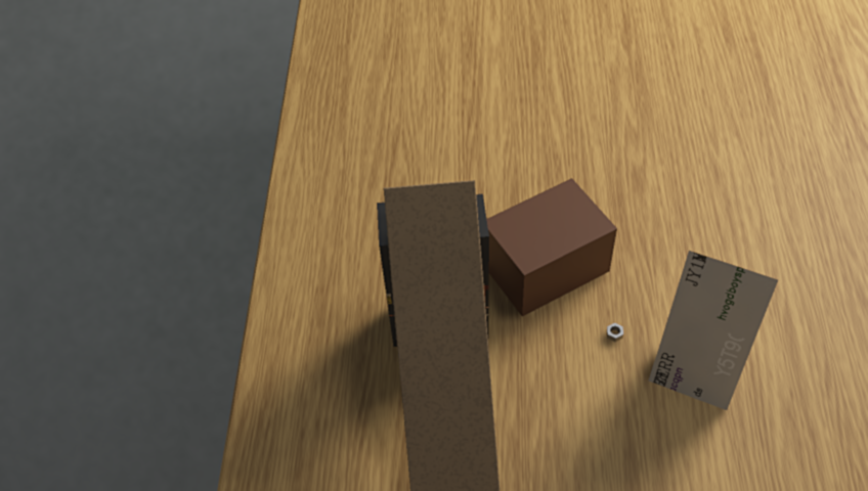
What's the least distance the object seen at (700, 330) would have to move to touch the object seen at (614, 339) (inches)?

About 0.9in.

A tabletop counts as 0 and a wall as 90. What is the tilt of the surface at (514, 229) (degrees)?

About 0 degrees.

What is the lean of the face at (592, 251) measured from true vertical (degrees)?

About 0 degrees.

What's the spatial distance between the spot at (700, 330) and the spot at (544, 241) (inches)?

About 4.3in.

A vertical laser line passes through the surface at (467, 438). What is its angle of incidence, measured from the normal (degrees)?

About 43 degrees.

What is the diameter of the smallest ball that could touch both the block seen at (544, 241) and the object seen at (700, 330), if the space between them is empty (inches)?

About 2.5in.

